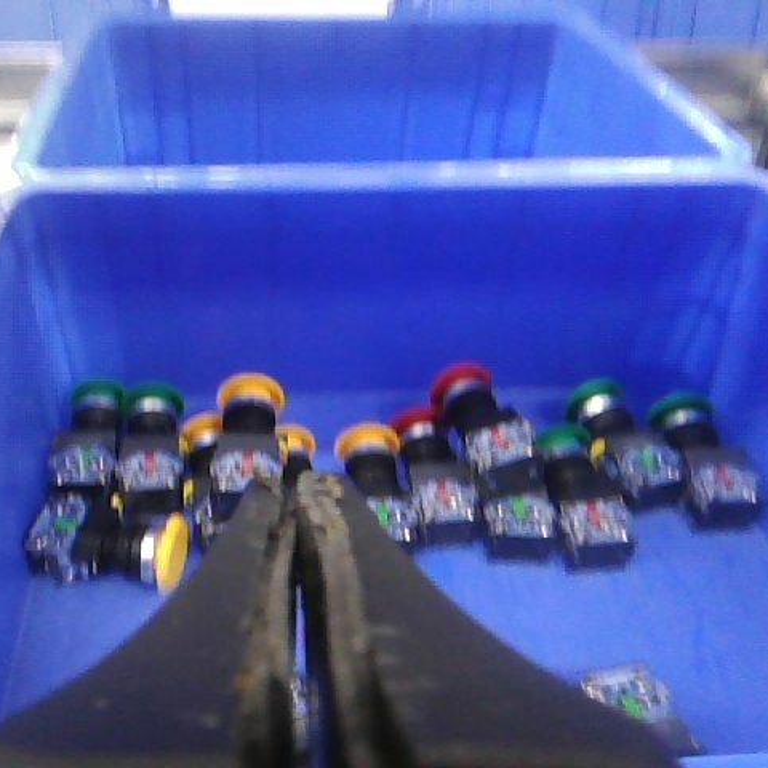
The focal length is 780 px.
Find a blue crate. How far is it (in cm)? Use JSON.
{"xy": [522, 84], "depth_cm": 72.4}
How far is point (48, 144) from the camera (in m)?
0.48
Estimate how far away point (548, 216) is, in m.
0.44
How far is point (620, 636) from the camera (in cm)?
39.2
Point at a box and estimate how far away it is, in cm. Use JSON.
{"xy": [341, 284], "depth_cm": 46.3}
